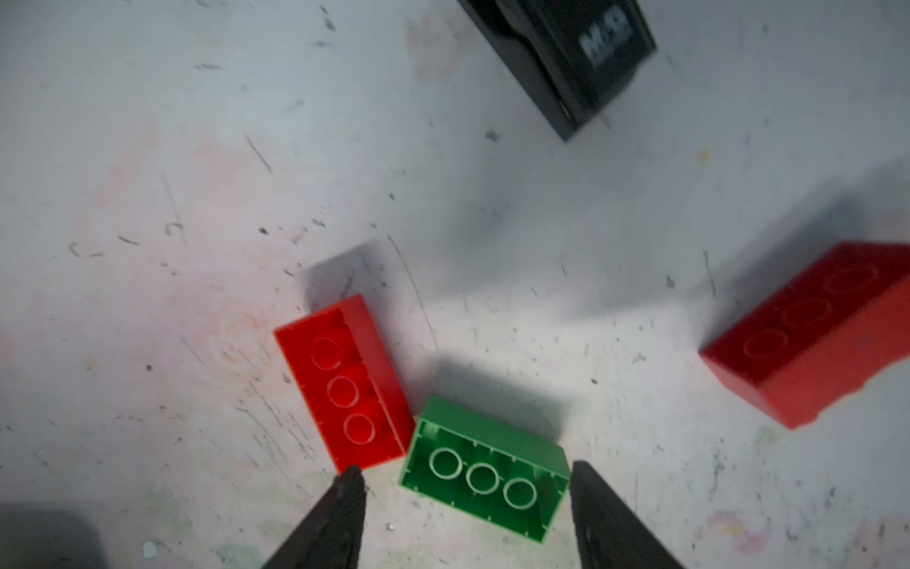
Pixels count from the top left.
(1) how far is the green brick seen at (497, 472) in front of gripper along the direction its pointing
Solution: 2.1 centimeters ahead.
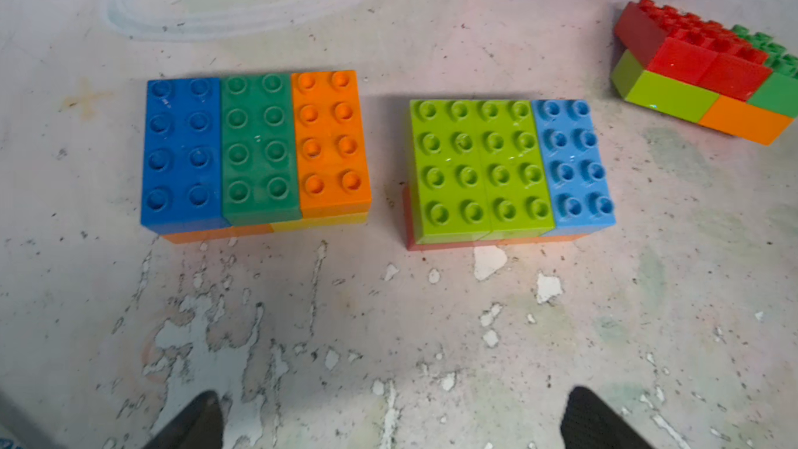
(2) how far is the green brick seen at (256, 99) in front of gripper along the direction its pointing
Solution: 11.6 centimeters ahead.
